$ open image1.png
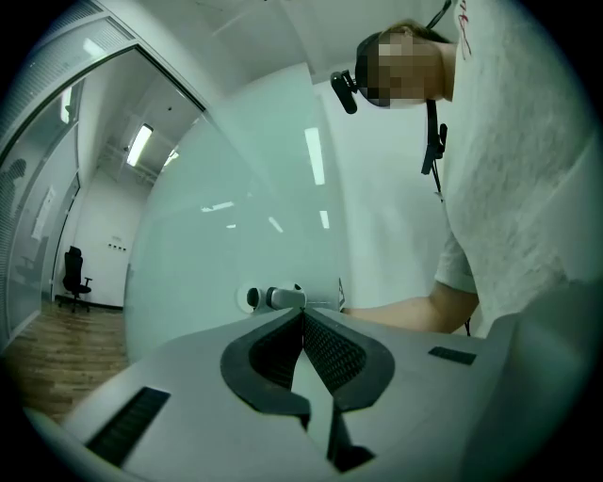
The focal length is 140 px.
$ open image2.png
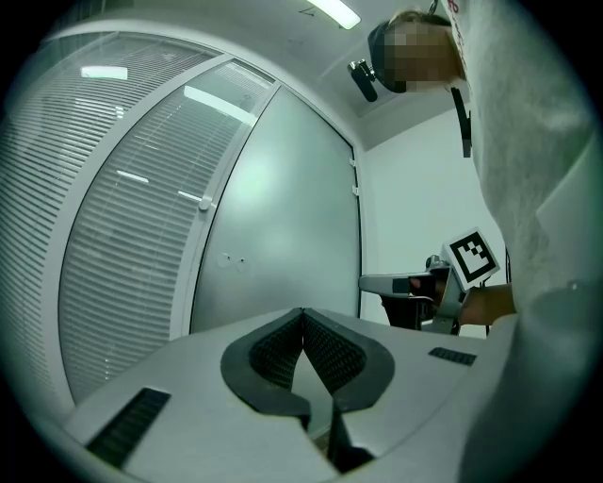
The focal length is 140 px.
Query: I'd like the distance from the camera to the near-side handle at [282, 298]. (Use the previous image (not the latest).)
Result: Its depth is about 16.6 cm.
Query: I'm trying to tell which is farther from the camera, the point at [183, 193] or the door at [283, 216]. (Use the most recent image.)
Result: The door at [283, 216] is deeper.
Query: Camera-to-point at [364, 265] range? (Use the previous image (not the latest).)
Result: Somewhere near 36.7 cm.
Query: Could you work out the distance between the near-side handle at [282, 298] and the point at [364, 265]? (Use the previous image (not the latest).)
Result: Straight line: 27.9 cm.
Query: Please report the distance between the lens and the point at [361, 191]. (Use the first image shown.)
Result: Roughly 42.6 cm.
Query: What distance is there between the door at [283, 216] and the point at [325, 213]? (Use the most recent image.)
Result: ~27.1 cm
